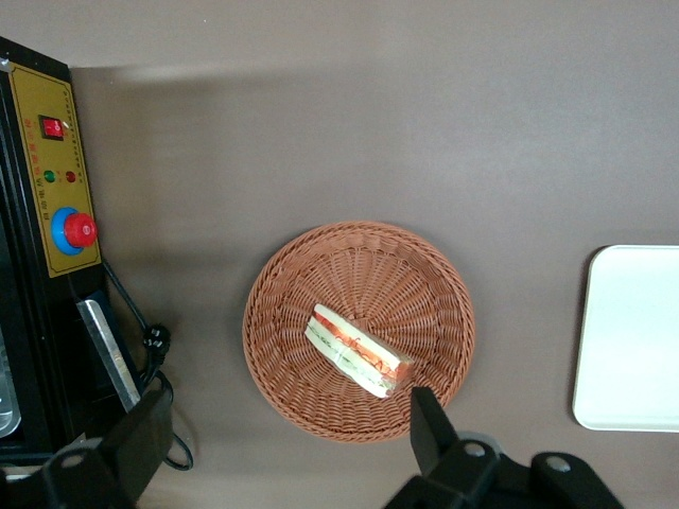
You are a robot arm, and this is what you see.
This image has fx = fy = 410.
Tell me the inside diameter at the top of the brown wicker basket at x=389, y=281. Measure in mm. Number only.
273
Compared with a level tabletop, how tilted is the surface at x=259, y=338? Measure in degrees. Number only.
63
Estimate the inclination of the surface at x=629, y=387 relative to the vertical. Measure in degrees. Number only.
89
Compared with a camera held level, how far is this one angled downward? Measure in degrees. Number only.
80
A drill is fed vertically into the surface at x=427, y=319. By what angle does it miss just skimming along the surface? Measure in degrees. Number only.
87
